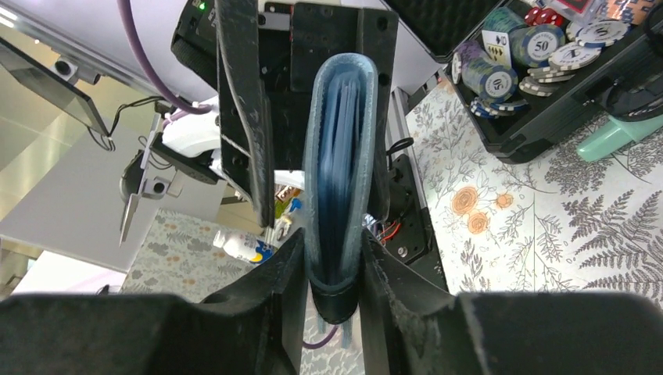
Question: Tell me the distance from the camera to point (421, 349). Round it.
Answer: That's 5cm.

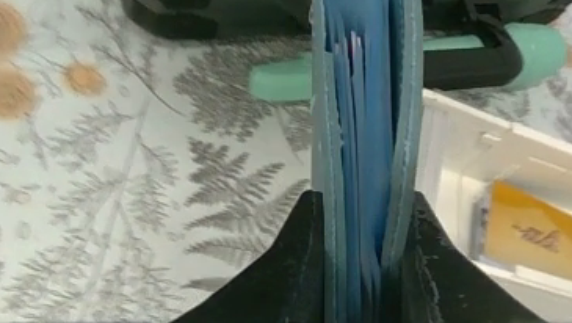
Question: Tell me the distance from the camera to point (372, 91). Round it.
Answer: That's 12cm.

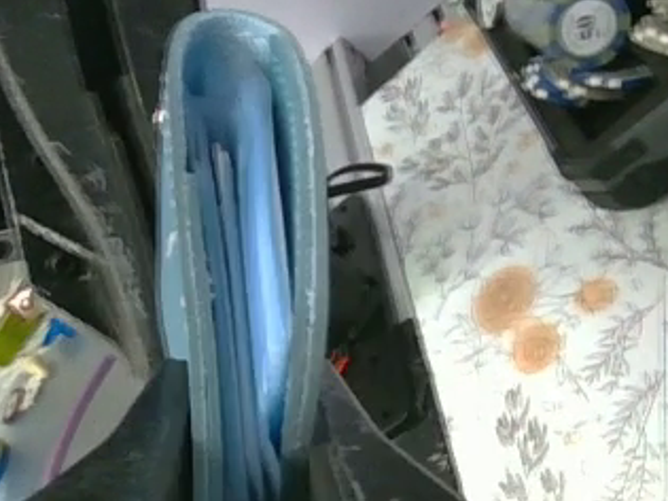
Question: Tell me the distance from the camera to point (270, 332). Round it.
Answer: That's 12cm.

